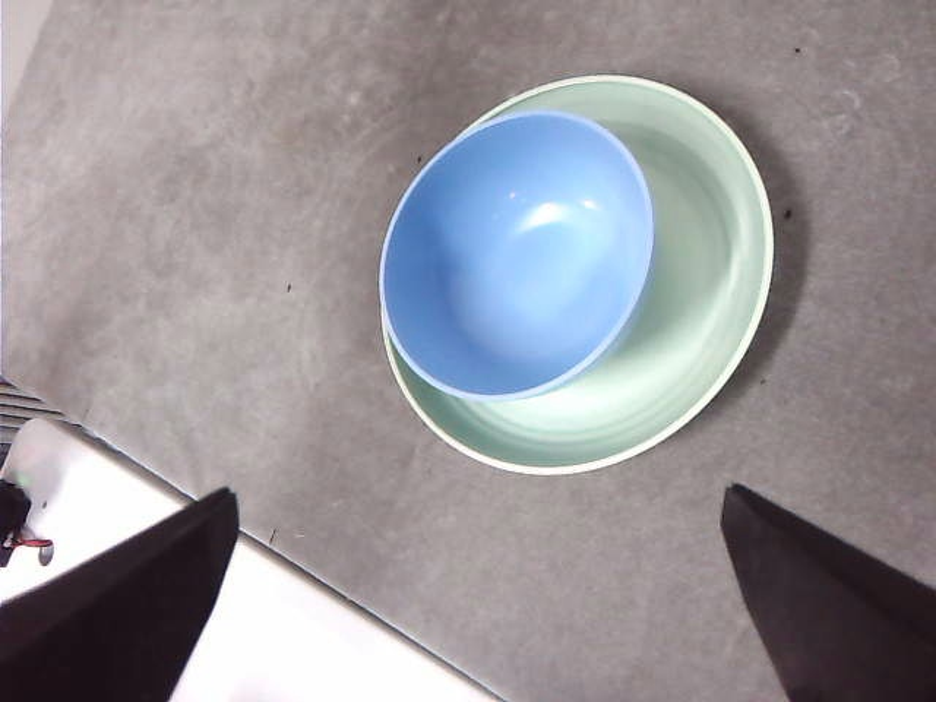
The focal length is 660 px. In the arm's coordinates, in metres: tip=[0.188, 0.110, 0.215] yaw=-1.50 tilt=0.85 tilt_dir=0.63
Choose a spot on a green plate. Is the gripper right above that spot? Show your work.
Green plate: pixel (704, 299)
Going straight down, the gripper lands at: (713, 544)
Gap right in the image ≈ 0.008 m
Gap up in the image ≈ 0.109 m
Image right, in the arm's axes = (cos(yaw), sin(yaw)) = (cos(-1.50), sin(-1.50)) = (0.071, -0.997)
Image up, in the arm's axes = (-sin(yaw), cos(yaw)) = (0.997, 0.071)
Move = gap right × image right + gap up × image up = 0.008 × (0.071, -0.997) + 0.109 × (0.997, 0.071) = (0.109, 0.000) m
Target = tip + move = (0.188, 0.110) + (0.109, 0.000) = (0.297, 0.110) m
Distance to move = √(0.109² + 0.000²) = 0.109 m
Lined up (within 0.02 m)? 0.109 ≥ 0.02, so no
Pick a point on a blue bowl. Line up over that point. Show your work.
Blue bowl: pixel (518, 247)
Going straight down, the gripper lands at: (713, 544)
Gap right in the image ≈ -0.082 m
Gap up in the image ≈ 0.153 m
Image right, in the arm's axes = (cos(yaw), sin(yaw)) = (cos(-1.50), sin(-1.50)) = (0.071, -0.997)
Image up, in the arm's axes = (-sin(yaw), cos(yaw)) = (0.997, 0.071)
Move = gap right × image right + gap up × image up = -0.082 × (0.071, -0.997) + 0.153 × (0.997, 0.071) = (0.147, 0.093) m
Target = tip + move = (0.188, 0.110) + (0.147, 0.093) = (0.335, 0.203) m
Distance to move = √(0.147² + 0.093²) = 0.174 m
Already lined up (within 0.02 m)? 0.174 ≥ 0.02, so no
